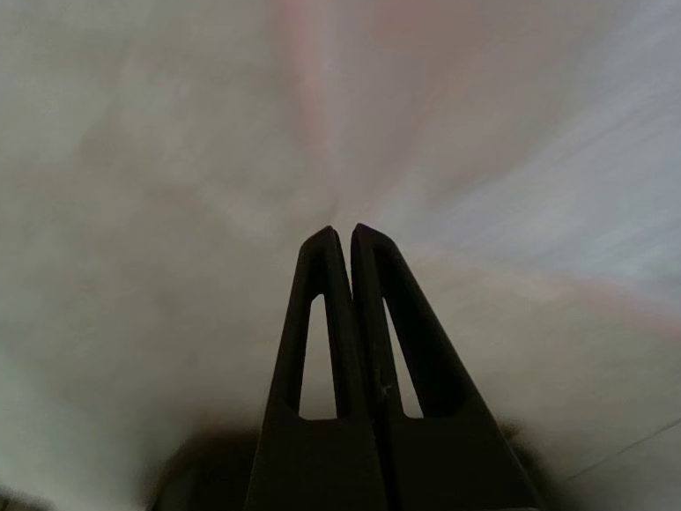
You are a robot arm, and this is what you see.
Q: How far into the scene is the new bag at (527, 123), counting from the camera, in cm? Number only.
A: 28.2
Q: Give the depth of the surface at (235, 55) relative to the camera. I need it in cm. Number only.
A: 26.3
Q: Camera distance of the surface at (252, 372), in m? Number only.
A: 0.496
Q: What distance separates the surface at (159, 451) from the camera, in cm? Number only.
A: 64.4
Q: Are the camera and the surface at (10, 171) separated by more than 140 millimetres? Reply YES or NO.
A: YES
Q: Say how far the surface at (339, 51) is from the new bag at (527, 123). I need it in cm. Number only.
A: 9.6
